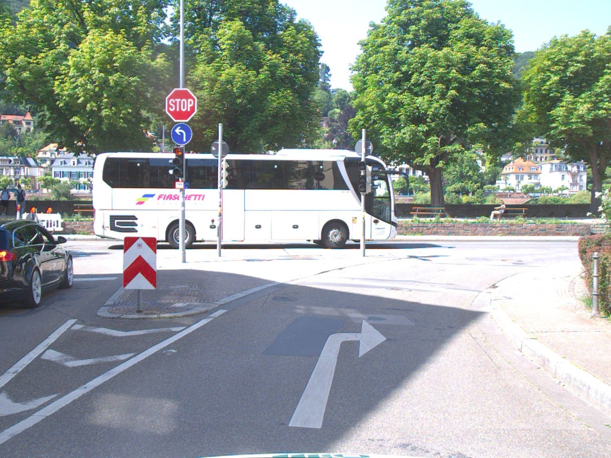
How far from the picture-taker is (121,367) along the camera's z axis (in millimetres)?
6333

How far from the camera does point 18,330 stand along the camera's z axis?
8.40 metres

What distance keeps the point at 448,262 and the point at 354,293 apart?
314 inches

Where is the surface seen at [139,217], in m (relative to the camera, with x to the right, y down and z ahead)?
(-6.27, -0.41, 23.19)

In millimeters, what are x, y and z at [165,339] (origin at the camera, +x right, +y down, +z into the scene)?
(-1750, 1324, 7680)

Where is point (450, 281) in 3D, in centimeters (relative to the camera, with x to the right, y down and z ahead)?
(354, 122, 1521)

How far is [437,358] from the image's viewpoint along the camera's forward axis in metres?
7.15

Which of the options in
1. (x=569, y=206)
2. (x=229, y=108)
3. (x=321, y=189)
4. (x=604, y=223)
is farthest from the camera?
(x=569, y=206)

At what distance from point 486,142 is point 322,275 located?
31652 mm

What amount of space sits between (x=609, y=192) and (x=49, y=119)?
3084cm

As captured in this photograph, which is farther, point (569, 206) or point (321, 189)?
point (569, 206)

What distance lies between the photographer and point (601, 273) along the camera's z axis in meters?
9.31

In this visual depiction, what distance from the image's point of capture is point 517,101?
4239cm

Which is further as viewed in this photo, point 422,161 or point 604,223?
point 422,161

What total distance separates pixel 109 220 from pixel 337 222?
28.8 ft

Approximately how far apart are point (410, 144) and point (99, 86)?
1983cm

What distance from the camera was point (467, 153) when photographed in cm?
3840

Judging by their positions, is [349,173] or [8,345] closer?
[8,345]

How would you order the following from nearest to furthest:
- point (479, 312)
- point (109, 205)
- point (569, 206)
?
1. point (479, 312)
2. point (109, 205)
3. point (569, 206)

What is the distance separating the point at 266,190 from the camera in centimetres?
2403

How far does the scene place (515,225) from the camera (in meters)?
35.9

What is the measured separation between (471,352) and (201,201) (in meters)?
17.4

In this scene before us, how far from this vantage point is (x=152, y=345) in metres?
7.31
